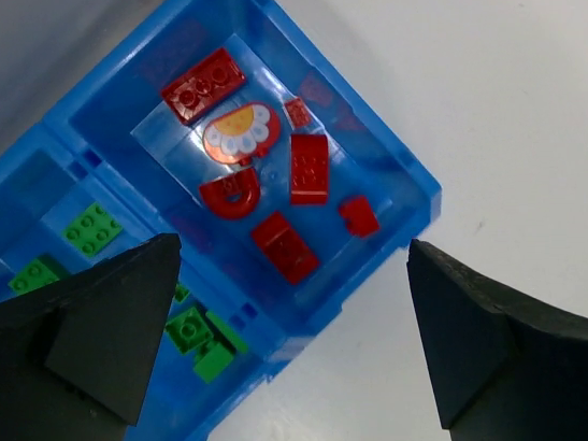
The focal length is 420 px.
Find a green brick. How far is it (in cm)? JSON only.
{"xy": [95, 227], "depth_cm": 34.5}
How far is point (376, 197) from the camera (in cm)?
38.2
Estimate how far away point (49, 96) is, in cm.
34.3
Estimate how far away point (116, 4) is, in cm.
32.2
